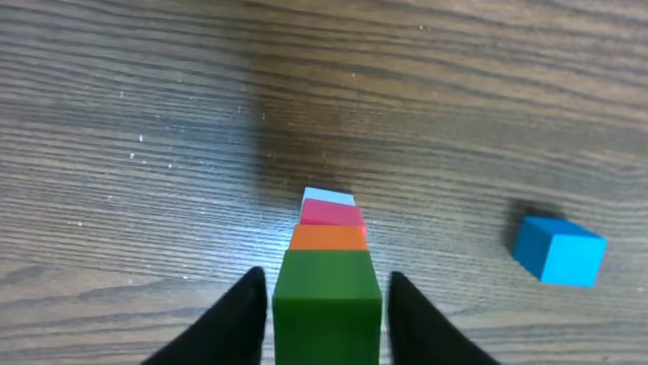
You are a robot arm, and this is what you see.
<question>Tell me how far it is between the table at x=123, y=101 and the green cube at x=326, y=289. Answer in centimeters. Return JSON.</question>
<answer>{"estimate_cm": 15.0}</answer>
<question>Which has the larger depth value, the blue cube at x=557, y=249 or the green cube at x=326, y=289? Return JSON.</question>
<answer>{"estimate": "blue cube"}</answer>
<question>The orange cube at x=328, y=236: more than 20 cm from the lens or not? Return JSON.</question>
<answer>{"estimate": false}</answer>
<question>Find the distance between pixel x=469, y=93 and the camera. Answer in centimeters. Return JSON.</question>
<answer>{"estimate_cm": 16.5}</answer>
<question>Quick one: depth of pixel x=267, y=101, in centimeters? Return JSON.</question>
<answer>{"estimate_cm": 16.7}</answer>
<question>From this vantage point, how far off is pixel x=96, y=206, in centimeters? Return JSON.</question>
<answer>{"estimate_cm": 18.0}</answer>
